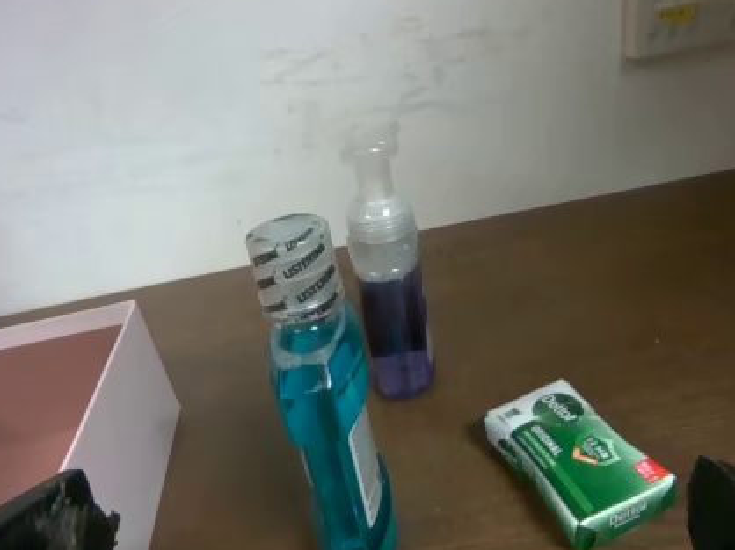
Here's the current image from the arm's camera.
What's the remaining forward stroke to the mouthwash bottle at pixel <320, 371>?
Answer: About 10.9 centimeters.
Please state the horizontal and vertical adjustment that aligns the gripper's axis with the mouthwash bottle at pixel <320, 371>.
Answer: The gripper should go 1.8 centimeters to the left and 4.4 centimeters down.
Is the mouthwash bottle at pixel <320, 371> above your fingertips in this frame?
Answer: Yes.
